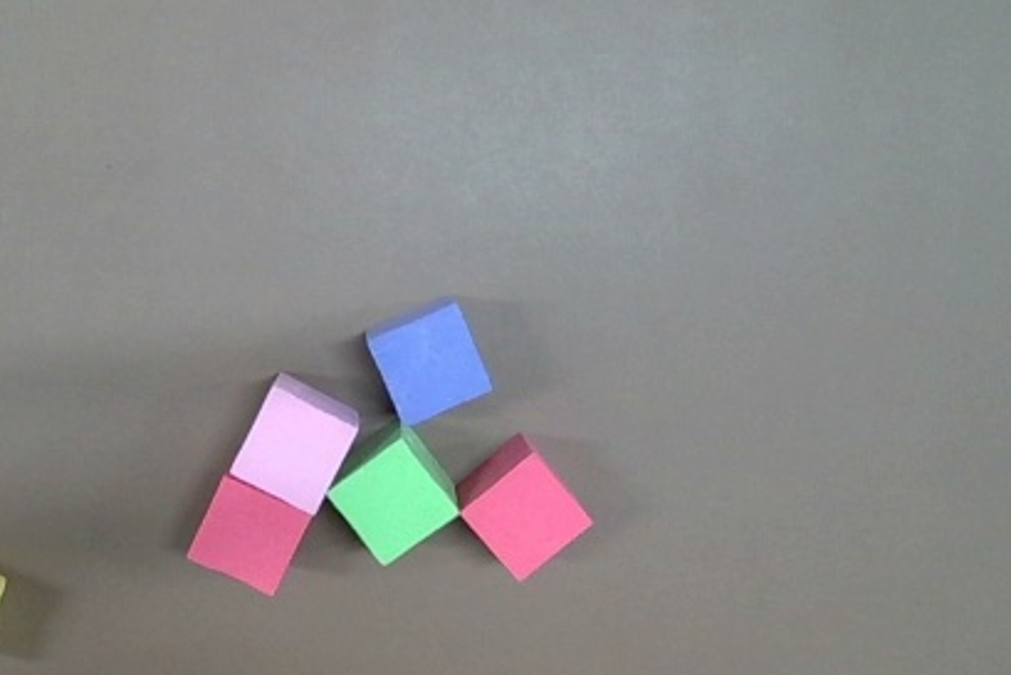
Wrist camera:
In a left-right mirrored copy of this photo, which side shows the red block at 248,535, right or left?
right
If the left and right halves of the photo were swapped, would the pink block at 302,433 end up in the left half?
no
If the photo is cropped starting at the lower edge, would the red block at 248,535 be removed before the pink block at 302,433?
yes
From the middle of the image, which direction, right or left, should a sideways sweep go so that it reaches the border having never met the red block at 248,535?
right
